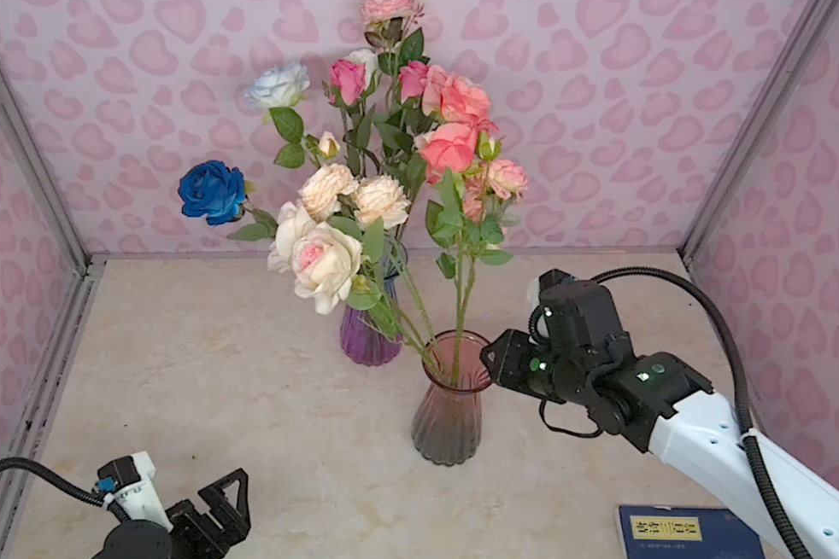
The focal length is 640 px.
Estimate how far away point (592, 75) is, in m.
1.00
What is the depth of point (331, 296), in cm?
63.5
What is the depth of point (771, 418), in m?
1.05
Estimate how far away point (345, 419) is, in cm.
100.9
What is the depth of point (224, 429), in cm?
100.2
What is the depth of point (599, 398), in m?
0.57
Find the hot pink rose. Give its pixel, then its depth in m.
(411, 78), 0.828 m
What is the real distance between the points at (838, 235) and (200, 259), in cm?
104.0
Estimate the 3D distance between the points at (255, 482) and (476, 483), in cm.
32.5
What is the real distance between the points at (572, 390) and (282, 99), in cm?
49.0
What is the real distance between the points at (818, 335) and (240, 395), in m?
0.89
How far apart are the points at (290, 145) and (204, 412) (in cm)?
45.2
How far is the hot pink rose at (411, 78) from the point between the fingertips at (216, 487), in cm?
56.8
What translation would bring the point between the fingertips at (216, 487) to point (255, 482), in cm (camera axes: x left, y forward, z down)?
-1.8, 19.1, 4.6
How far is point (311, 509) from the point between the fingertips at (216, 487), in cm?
20.2
